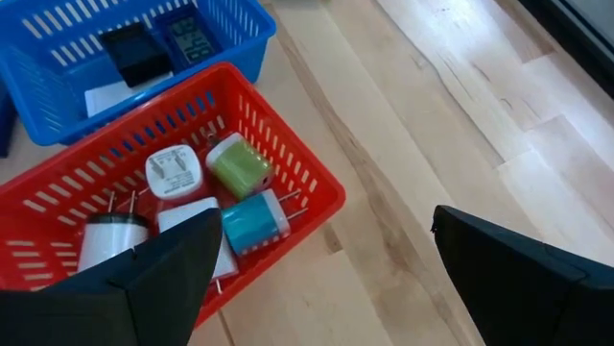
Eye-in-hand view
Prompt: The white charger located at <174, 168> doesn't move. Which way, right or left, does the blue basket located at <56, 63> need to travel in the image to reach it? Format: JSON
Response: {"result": "right"}

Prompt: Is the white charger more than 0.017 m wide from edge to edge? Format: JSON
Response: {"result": true}

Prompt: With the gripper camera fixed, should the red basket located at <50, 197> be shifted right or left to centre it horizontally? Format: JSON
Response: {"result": "right"}

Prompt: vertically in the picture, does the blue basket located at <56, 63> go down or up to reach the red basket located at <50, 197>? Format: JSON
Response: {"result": "down"}

